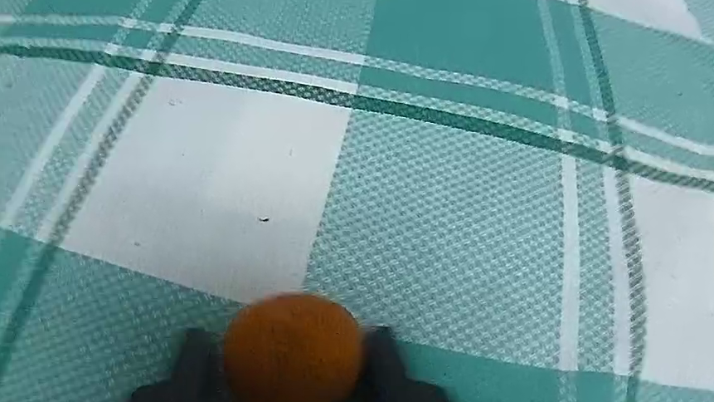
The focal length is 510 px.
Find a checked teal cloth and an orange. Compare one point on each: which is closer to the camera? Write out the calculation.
Checked teal cloth: at (449, 84), depth ≈ 17.6 cm
Orange: at (293, 358), depth ≈ 10.7 cm
Comparison: 10.7 < 17.6
Closer to the camera: orange
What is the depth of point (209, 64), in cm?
18.6
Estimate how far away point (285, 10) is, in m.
0.20
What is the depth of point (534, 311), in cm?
12.9
